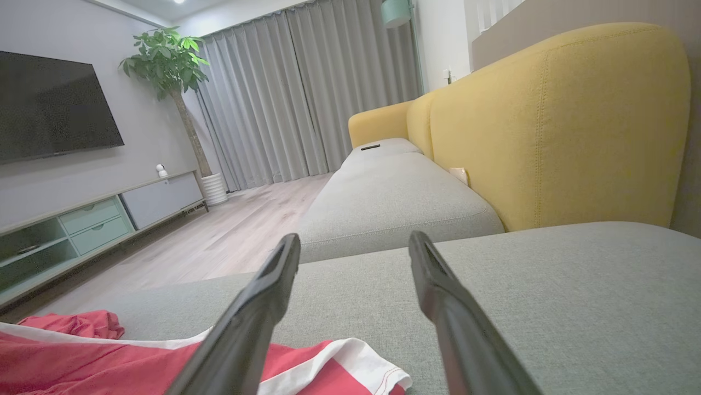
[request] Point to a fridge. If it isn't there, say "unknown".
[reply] unknown
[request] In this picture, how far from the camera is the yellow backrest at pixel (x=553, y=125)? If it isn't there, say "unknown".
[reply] 0.49 m.
